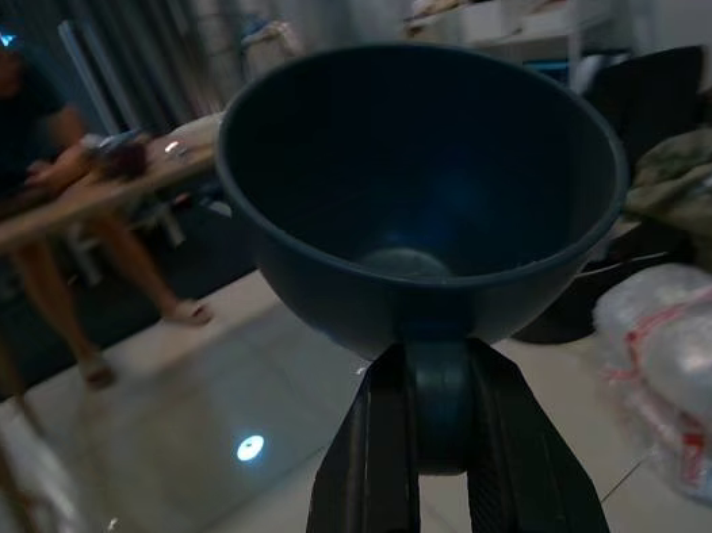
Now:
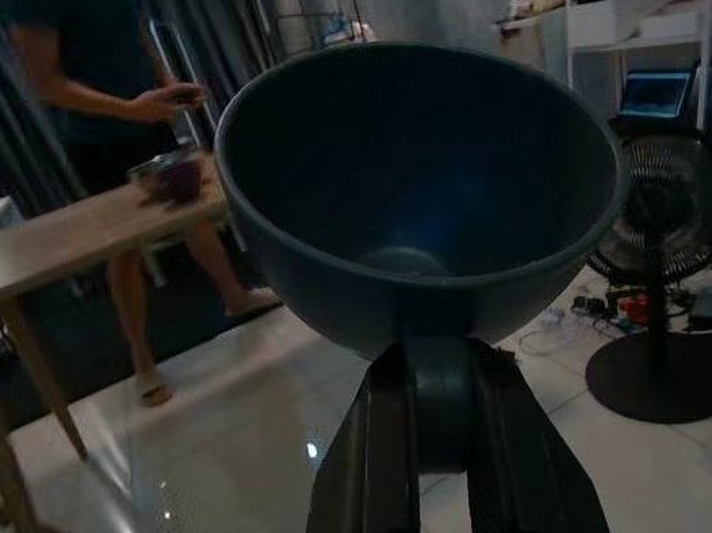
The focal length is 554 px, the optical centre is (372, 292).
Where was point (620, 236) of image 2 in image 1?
hidden
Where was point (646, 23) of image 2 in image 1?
[527, 20]
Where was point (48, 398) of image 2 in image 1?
[7, 382]
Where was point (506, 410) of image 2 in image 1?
on the gripper
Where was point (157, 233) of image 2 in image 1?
[116, 201]
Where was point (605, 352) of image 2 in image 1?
hidden
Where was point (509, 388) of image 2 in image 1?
on the gripper
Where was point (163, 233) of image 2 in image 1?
[120, 201]
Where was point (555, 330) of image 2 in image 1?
hidden
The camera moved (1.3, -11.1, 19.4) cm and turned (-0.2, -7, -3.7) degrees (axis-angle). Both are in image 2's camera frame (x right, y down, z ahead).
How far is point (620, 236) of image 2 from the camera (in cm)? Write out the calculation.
Match in image 1: hidden, so can't triangulate
Estimated depth: about 110.6 cm
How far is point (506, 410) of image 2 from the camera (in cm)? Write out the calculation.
Match in image 1: it moves with the camera, so can't triangulate
Estimated depth: about 8.1 cm
